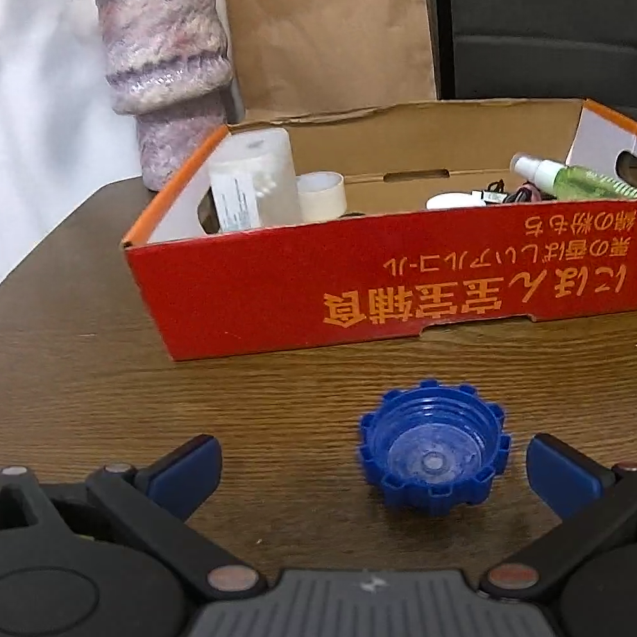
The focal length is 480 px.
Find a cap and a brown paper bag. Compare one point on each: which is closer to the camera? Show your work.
Cap: pixel (433, 449), depth ≈ 16.9 cm
Brown paper bag: pixel (326, 0), depth ≈ 38.7 cm
Compare the depths: 16.9 < 38.7
Answer: cap
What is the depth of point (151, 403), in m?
0.216
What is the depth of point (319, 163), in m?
0.403
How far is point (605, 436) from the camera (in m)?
0.178
